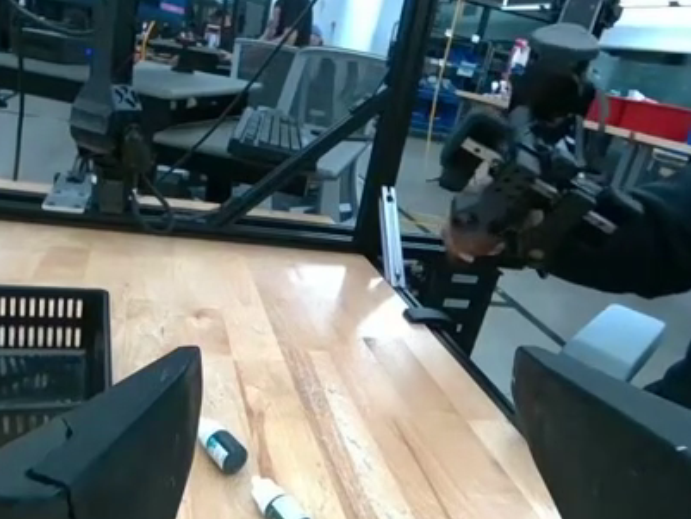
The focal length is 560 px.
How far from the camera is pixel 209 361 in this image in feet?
1.55

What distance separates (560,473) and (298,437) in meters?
0.33

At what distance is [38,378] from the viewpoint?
39.4 centimetres

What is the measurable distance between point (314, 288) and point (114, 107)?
0.32 metres

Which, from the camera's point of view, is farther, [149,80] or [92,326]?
[149,80]

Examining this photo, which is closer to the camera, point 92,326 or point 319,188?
point 92,326

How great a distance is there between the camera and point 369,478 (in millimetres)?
379

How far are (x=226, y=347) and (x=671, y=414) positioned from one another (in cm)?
45.4

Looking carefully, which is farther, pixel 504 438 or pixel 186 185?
pixel 186 185

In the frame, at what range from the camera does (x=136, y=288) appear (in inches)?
22.32

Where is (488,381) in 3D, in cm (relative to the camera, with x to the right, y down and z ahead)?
(13.6, 11.8, 54.4)

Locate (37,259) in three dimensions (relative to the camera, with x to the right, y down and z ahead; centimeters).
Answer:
(-33.4, 0.0, 57.9)

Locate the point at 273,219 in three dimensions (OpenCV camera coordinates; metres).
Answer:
(-0.108, -0.058, 0.820)

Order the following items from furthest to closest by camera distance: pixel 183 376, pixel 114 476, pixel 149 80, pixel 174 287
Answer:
pixel 149 80, pixel 174 287, pixel 183 376, pixel 114 476

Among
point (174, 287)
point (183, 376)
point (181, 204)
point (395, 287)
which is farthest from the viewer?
point (181, 204)

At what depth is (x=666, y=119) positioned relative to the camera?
10.639 ft

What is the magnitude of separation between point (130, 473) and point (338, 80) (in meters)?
1.63

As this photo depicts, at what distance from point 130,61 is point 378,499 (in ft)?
1.87

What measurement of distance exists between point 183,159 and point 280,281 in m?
0.42

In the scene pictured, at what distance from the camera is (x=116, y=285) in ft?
1.85

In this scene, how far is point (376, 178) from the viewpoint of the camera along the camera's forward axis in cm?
78.4

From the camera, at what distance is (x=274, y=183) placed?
0.74 metres

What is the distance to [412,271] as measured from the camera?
2.795ft
